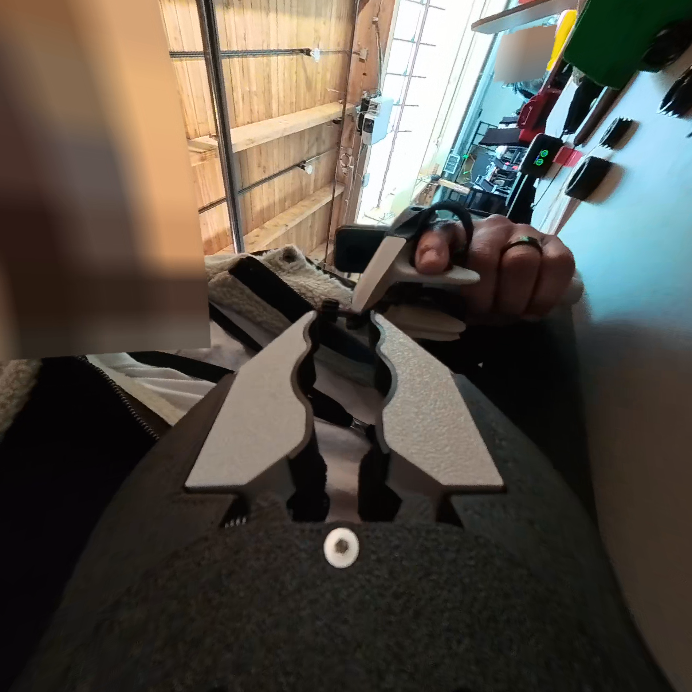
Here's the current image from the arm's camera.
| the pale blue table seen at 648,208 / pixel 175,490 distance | 33 cm. |
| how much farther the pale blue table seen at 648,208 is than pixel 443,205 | 4 cm. |
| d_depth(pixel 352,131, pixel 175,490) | 461 cm. |
